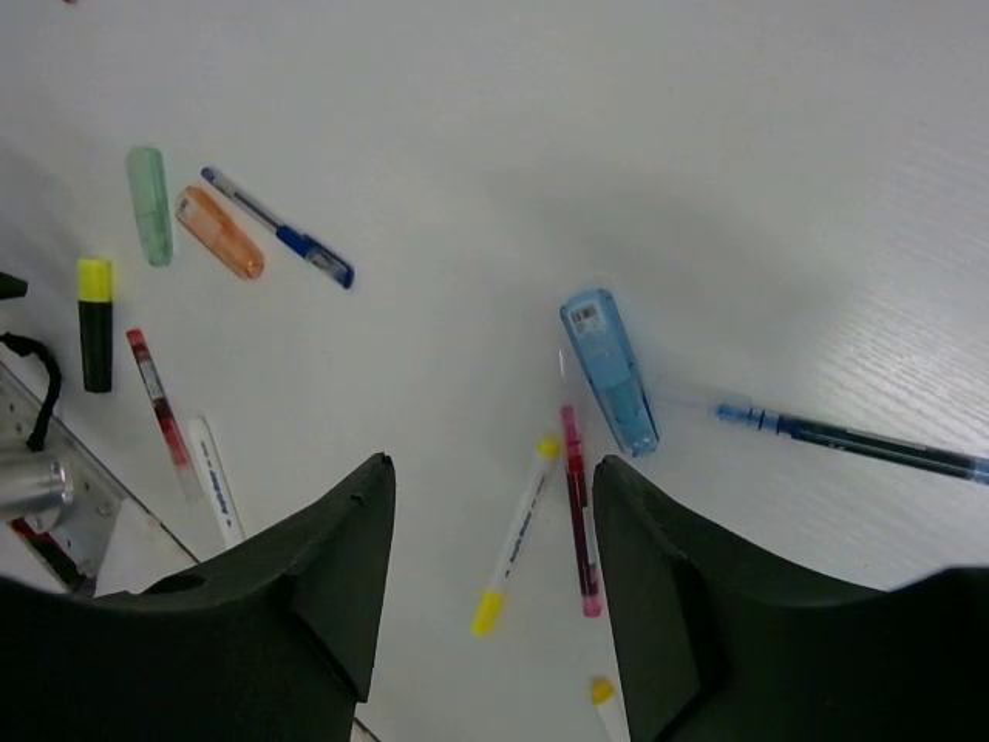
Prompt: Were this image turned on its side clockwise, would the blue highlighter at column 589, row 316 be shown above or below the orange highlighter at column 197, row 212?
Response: below

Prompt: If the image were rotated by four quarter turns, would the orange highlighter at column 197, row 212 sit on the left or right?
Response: left

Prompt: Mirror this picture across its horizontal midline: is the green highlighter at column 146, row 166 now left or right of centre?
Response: left

